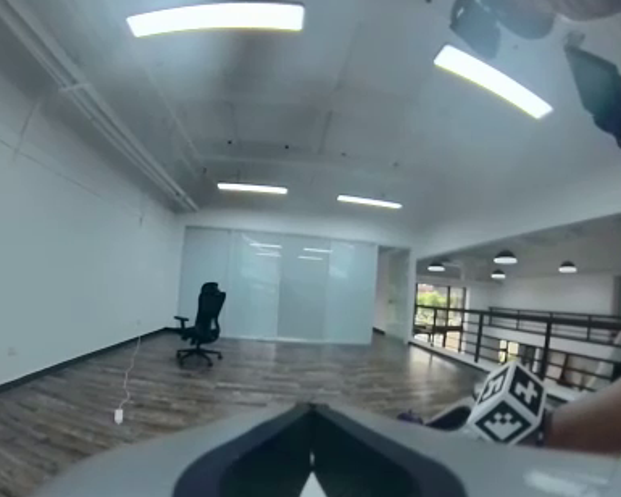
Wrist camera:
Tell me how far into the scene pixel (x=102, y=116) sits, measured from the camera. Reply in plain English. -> 179cm or so.
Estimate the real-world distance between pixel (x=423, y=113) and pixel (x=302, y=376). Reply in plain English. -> They're about 370cm apart.
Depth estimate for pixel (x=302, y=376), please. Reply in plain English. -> Around 263cm.
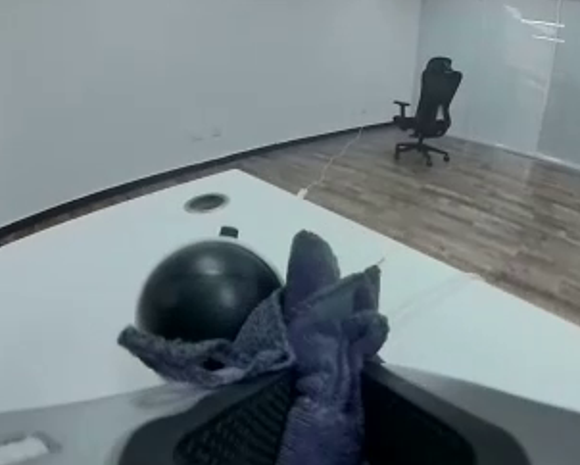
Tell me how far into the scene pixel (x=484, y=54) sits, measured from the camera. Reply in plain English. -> 296cm or so.
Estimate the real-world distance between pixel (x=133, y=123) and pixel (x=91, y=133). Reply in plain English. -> They're about 34cm apart.
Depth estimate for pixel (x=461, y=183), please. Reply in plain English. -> Around 224cm.
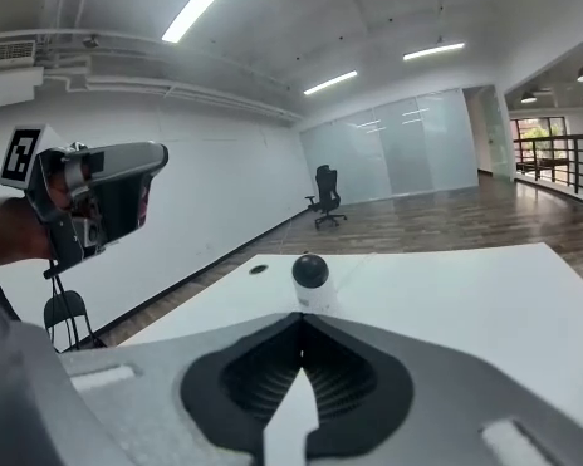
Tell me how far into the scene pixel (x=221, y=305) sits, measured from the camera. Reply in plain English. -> 43cm or so.
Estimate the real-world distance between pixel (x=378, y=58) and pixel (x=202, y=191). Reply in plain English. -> They're about 458cm apart.
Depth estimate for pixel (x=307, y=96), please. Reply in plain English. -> Around 413cm.
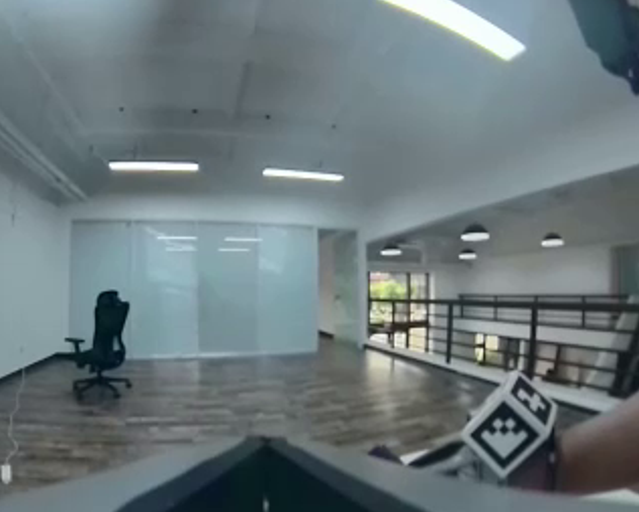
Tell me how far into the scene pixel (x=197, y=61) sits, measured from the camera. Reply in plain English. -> 276cm or so.
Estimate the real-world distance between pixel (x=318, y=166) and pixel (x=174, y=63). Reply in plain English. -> They're about 287cm apart.
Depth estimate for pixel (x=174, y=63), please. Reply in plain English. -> Around 272cm.
